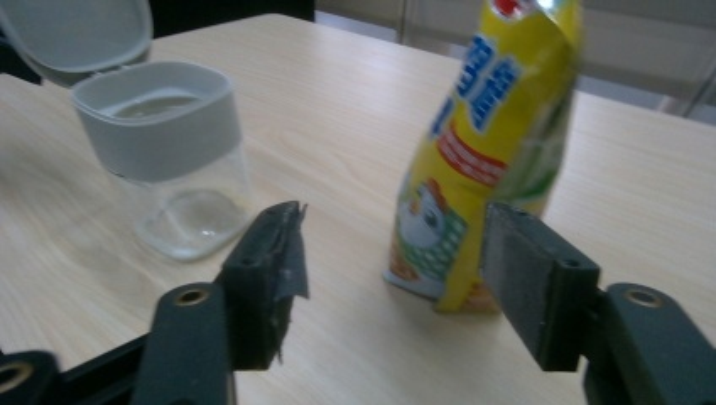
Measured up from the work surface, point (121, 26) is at 122 mm.
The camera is 192 mm above the work surface.
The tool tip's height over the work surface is 114 mm.
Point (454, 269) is 53 mm above the work surface.
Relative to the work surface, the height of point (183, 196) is 49 mm.
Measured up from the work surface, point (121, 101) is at 90 mm.
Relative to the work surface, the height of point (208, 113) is 98 mm.
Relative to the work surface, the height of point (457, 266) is 56 mm.
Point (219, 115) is 94 mm above the work surface.
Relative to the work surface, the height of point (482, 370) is 0 mm.
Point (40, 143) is 0 mm above the work surface.
